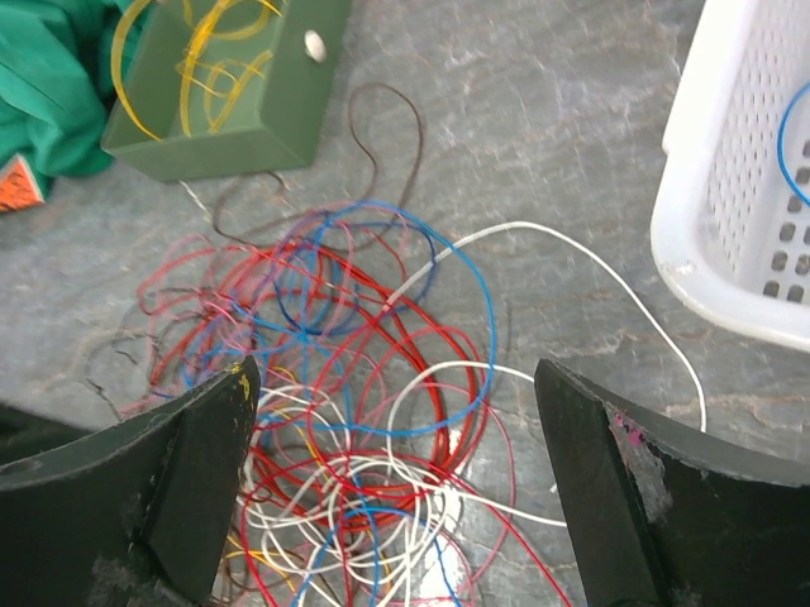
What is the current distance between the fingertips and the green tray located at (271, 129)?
It's 0.28 meters.
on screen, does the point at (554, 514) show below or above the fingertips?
The point at (554, 514) appears below the fingertips in the picture.
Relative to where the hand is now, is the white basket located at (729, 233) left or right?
The white basket? right.
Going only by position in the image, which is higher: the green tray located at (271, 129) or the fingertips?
The green tray located at (271, 129) is higher in the image.
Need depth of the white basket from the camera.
Maybe 0.22 meters.
